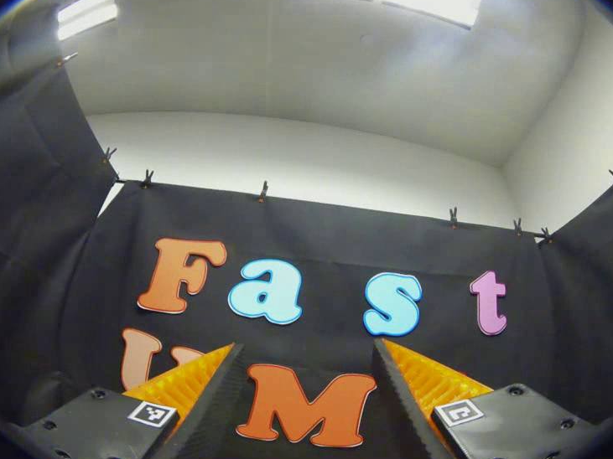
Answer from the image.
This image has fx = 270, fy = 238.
Euclidean pixel column 341, row 281–the wall cloth seen at column 314, row 239 (centimetres): 17
dist pixel column 418, row 414 to pixel column 200, row 306 (centimetres): 71
pixel column 522, row 198 camera range (centimetres): 157
